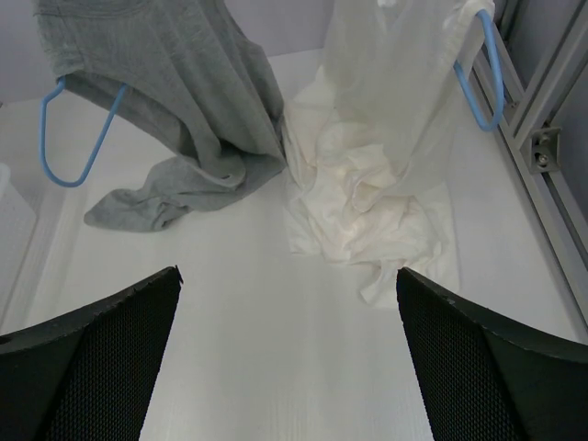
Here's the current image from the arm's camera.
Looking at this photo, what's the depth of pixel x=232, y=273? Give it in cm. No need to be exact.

Around 51 centimeters.

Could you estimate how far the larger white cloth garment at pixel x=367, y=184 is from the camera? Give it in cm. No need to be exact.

Around 44 centimeters.

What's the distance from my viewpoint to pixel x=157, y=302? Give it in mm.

Around 127 millimeters.

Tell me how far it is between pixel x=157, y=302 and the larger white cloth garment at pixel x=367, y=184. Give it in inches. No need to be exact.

Around 14 inches.

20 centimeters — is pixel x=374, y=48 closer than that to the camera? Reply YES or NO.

NO.

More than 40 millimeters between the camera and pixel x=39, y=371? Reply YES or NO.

YES.

